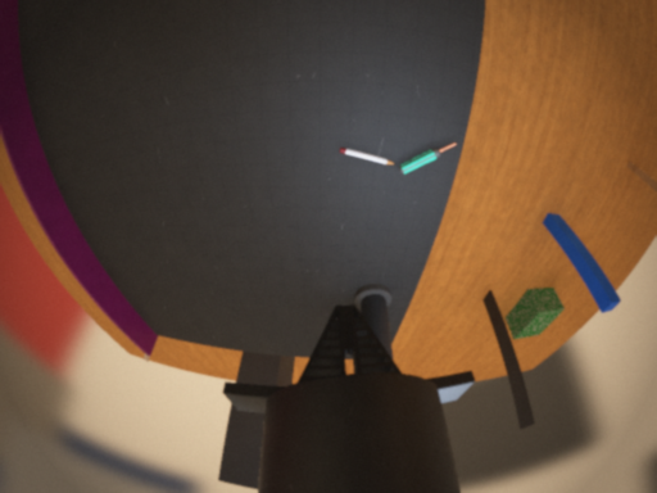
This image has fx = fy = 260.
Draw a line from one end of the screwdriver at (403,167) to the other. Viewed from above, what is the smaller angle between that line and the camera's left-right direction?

Roughly 34°

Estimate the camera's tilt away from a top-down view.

Roughly 42°

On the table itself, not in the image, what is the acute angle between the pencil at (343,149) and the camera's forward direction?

Roughly 80°

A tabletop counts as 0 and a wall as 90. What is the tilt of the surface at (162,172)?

Roughly 0°

